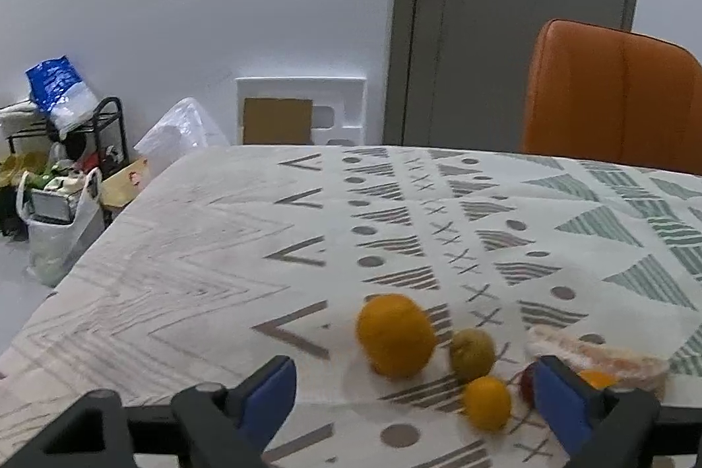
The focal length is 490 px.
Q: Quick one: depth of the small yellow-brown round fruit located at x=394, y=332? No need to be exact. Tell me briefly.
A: It's roughly 232 mm from the lens.
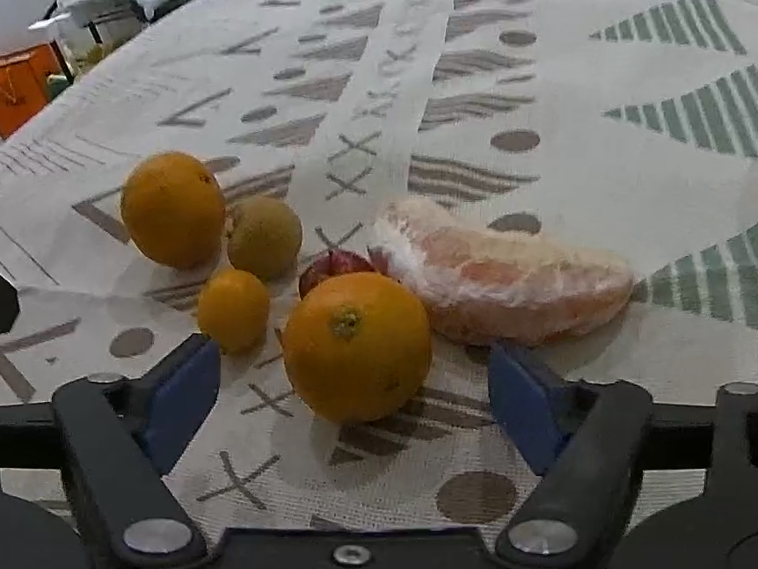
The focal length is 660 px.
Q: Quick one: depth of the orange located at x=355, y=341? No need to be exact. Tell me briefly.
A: It's roughly 150 mm from the lens.
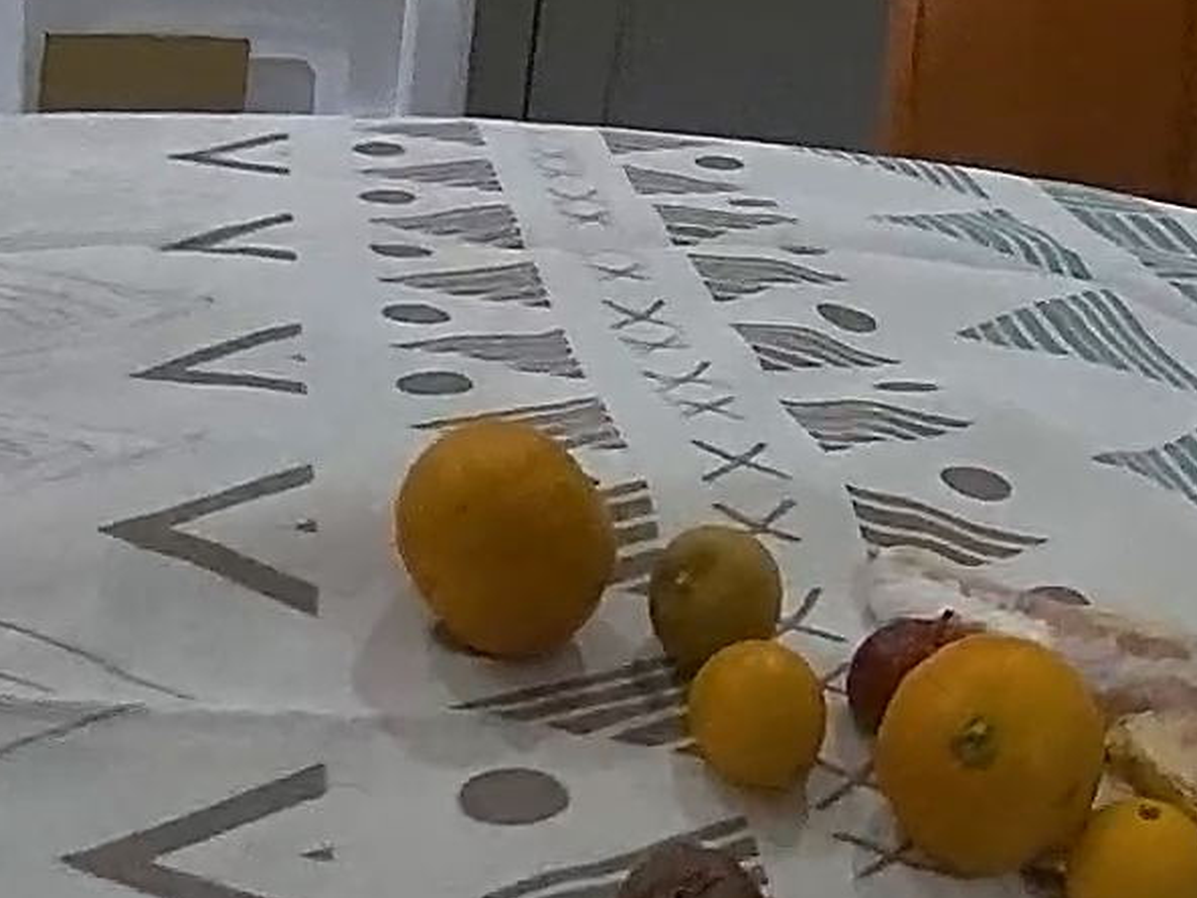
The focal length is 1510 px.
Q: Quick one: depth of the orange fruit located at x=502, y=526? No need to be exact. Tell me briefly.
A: It's roughly 260 mm from the lens.
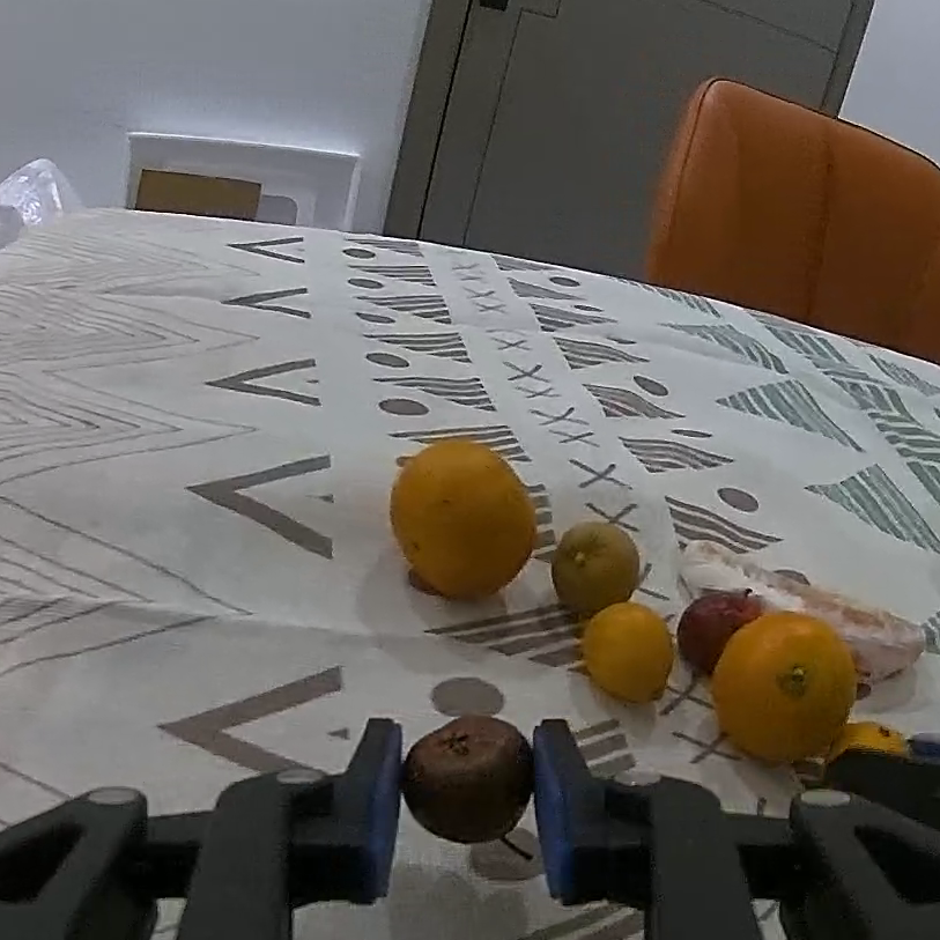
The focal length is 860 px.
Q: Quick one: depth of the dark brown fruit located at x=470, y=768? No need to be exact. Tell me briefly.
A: It's roughly 128 mm from the lens.
